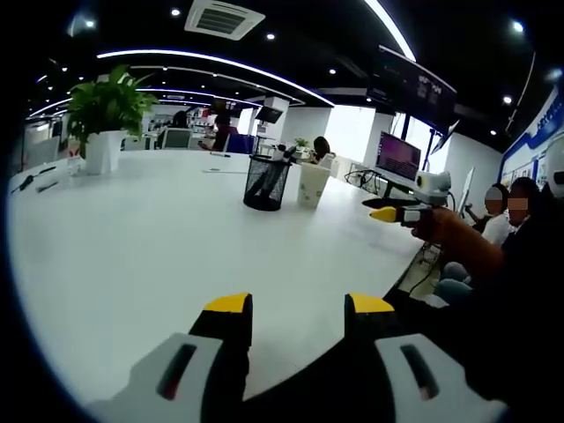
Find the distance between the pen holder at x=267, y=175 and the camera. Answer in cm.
33.8
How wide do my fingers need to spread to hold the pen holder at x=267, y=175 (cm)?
7.4
